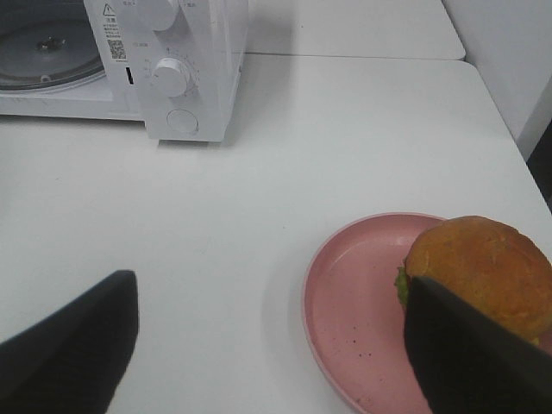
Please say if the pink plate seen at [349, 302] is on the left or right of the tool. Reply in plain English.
Going by the photo, right.

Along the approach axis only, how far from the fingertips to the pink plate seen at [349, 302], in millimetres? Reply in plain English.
Looks like 219 mm.

